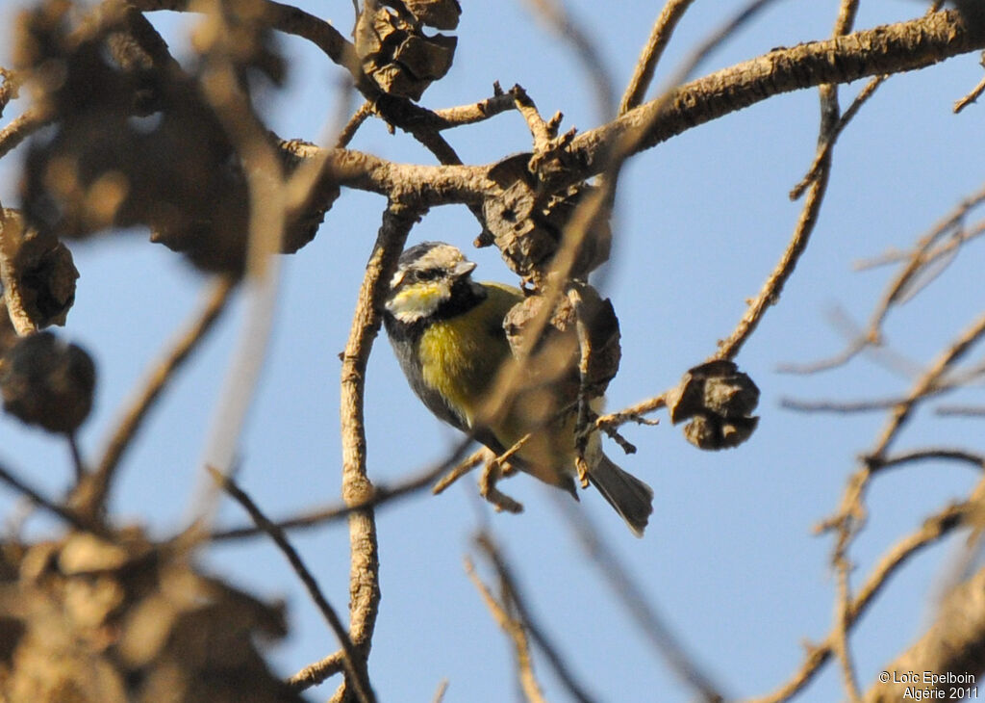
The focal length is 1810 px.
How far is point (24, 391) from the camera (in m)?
0.324
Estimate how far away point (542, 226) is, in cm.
40.2
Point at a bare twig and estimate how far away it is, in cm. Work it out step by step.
Location: (356, 423)
Edge pixels: (343, 695), (391, 202)
Span in the image = √((391 - 343)² + (695 - 202)²) = 495 px
Real span ≈ 12.4 cm
Distance from the camera = focal length · real span / span in the image = 1810 · 12.4 / 495 = 45.3 cm
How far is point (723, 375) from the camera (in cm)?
37.4
